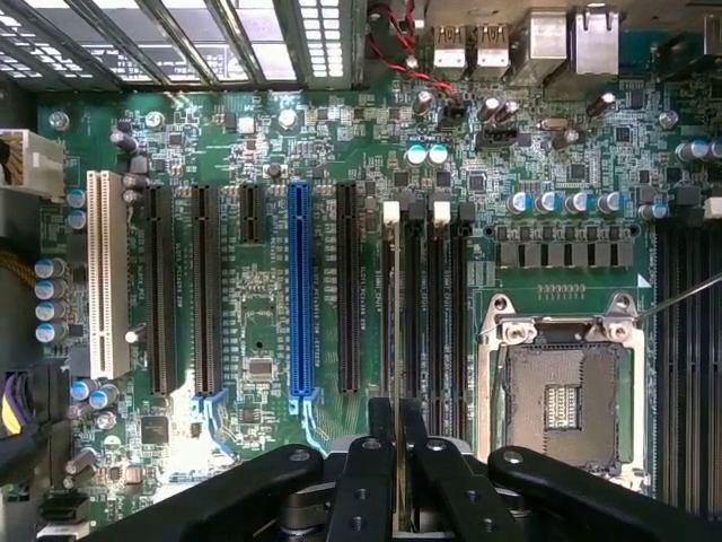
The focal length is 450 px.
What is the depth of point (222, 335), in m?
0.197
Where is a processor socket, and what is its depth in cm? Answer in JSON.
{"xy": [561, 395], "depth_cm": 19.8}
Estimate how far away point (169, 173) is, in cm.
19.5
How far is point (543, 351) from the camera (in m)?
0.197
